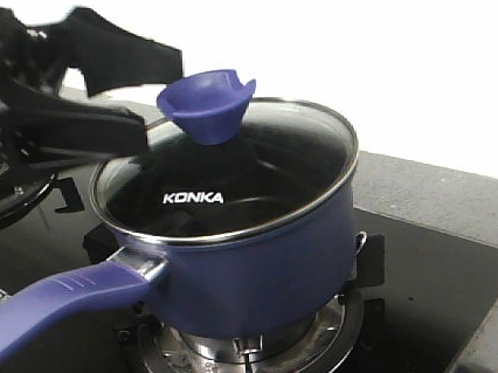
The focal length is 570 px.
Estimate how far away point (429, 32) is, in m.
0.52
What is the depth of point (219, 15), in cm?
66.4
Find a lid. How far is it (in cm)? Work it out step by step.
Pixel: (189, 191)
Edge pixels: (94, 204), (356, 142)
Size in the image = sqrt((356 - 94)^2 + (204 - 142)^2) = 269 px
Real size: about 16.4 cm
Depth = focal length * real size / size in the image = 570 * 16.4 / 269 = 34.8 cm
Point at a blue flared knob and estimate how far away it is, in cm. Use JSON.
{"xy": [205, 103], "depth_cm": 34.8}
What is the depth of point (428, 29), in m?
0.52
